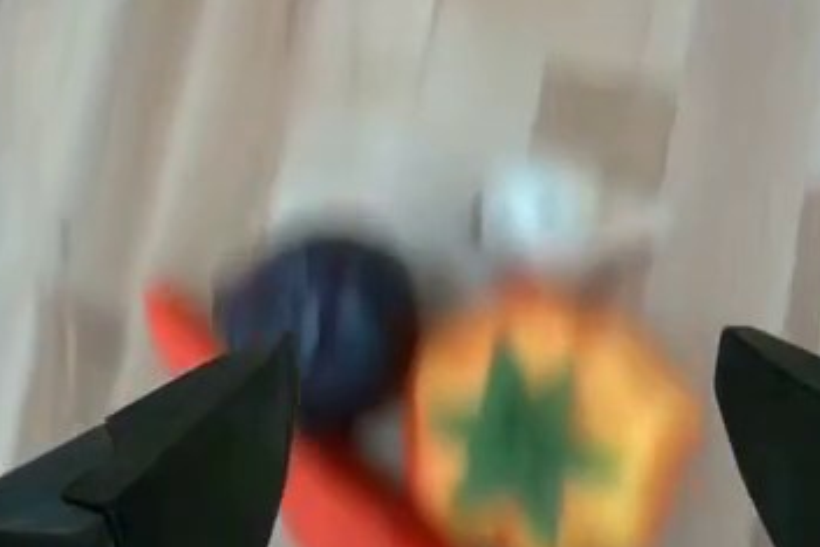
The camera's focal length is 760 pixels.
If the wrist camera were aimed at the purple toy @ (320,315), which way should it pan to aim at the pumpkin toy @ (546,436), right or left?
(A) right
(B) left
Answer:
(A)
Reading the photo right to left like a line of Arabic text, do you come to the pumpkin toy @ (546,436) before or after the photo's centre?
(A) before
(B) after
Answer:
(A)
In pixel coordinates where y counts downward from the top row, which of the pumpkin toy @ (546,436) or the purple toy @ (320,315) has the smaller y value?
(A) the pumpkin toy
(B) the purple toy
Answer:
(B)
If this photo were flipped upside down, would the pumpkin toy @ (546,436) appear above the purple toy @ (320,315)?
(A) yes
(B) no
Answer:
(A)
